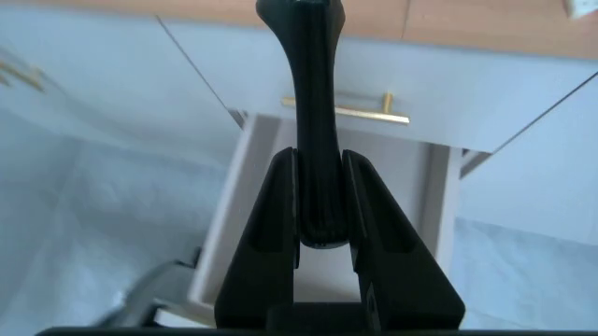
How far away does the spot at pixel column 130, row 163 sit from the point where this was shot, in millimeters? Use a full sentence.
The camera is separated from the spot at pixel column 130, row 163 by 1189 millimeters.
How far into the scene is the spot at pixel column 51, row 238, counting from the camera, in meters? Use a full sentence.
From the lens, the spot at pixel column 51, row 238 is about 1.150 meters away.
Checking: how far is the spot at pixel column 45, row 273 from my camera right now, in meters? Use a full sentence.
The spot at pixel column 45, row 273 is at a depth of 1.129 meters.
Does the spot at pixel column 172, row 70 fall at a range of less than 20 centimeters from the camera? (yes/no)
no
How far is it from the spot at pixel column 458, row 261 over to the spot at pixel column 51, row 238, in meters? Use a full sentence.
The distance separating the spot at pixel column 458, row 261 and the spot at pixel column 51, row 238 is roughly 1.437 meters.
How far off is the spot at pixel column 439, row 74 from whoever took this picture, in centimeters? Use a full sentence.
The spot at pixel column 439, row 74 appears at a camera distance of 28.7 centimeters.
